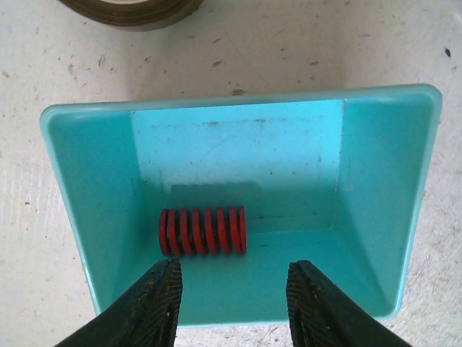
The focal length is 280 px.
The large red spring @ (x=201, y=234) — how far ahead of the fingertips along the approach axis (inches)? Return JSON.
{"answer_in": 2.8}
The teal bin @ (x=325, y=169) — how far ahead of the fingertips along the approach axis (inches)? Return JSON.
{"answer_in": 3.7}
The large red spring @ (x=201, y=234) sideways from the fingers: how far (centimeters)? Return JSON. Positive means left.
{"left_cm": 2.3}
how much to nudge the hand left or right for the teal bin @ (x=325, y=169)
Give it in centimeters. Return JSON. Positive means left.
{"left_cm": -5.6}
